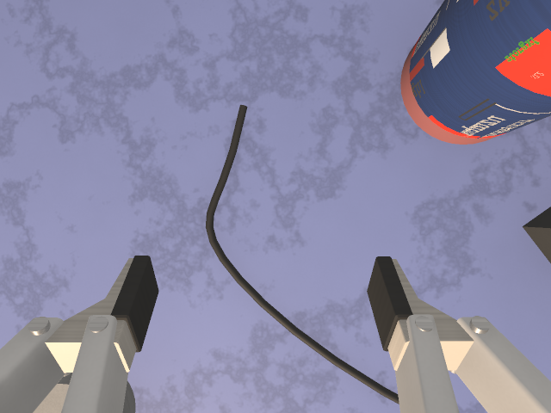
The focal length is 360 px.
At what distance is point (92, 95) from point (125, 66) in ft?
0.07

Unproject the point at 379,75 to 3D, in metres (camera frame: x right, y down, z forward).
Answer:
(0.052, -0.066, 0.182)

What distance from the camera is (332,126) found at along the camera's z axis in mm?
183

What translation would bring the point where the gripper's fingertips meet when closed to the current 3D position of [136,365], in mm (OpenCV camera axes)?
(-68, 59, 66)

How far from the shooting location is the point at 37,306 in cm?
19.1

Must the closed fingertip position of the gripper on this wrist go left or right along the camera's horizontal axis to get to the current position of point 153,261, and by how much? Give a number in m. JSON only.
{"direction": "left", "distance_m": 0.059}

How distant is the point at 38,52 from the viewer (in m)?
0.19

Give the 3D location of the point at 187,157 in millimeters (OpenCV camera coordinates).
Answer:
(-46, -26, 188)

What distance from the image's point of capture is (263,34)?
0.19 meters

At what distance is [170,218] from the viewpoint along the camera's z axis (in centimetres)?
18.8

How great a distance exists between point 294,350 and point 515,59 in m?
0.15

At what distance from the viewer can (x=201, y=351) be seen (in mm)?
185

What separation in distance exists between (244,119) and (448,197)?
0.356 ft

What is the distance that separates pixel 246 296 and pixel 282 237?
0.04m

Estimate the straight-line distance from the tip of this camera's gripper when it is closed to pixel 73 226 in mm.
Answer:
124

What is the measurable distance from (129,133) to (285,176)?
0.278 ft

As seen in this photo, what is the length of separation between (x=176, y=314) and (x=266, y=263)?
53 millimetres

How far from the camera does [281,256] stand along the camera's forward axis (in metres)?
0.18

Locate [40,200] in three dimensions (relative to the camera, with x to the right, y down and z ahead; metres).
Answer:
(-0.125, -0.003, 0.192)

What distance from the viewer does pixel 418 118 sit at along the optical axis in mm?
174

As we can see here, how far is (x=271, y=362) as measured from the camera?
0.18 meters

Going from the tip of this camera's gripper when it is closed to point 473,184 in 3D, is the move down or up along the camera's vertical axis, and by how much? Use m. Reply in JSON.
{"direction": "up", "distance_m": 0.033}
